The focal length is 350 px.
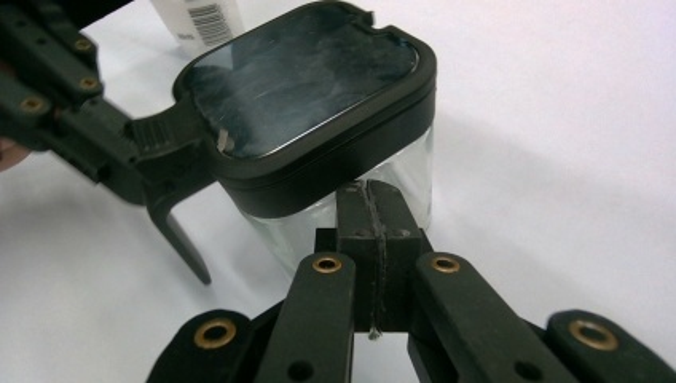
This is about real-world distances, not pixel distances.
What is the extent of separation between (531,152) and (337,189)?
13.1cm

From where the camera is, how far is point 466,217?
0.163m

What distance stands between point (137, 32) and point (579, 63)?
16.01 inches

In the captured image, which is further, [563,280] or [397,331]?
[563,280]

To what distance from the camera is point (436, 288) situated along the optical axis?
6.3 cm

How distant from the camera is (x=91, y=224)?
210 mm

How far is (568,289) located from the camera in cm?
13.6

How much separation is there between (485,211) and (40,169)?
305 millimetres

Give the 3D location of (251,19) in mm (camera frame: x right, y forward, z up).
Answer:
(-84, 336, 166)

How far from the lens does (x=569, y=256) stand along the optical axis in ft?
0.468

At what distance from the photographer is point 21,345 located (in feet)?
0.555

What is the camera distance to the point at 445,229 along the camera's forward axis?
162 millimetres

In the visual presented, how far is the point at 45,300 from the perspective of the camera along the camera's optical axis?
0.598 ft

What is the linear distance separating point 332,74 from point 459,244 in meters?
0.094

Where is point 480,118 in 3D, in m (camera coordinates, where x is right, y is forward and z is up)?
(0.082, 0.199, 0.041)

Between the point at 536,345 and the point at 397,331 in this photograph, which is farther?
the point at 397,331

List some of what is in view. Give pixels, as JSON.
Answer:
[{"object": "lid", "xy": [311, 88]}, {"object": "jar", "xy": [399, 184]}]

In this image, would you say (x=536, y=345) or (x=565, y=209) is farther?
(x=565, y=209)
